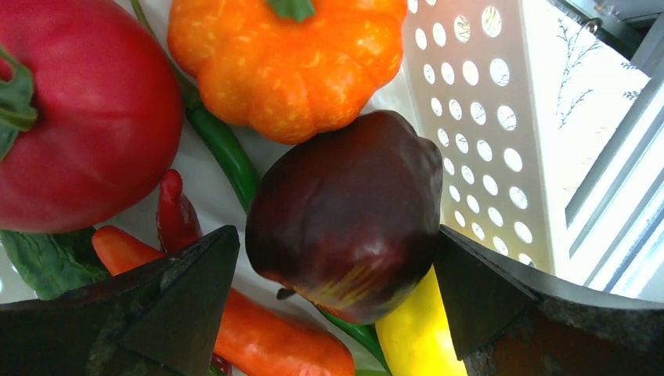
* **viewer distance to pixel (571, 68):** 0.186 meters.
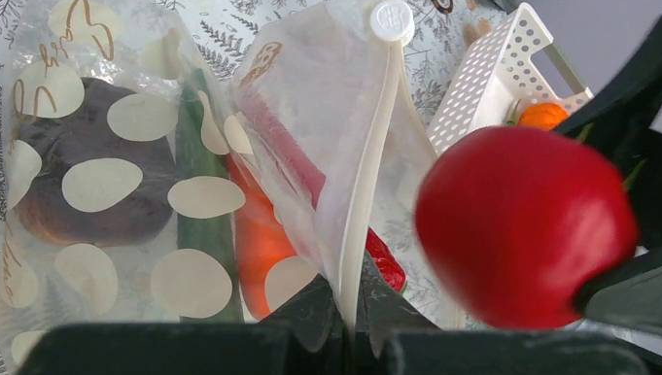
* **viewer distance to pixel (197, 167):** 0.236 meters.
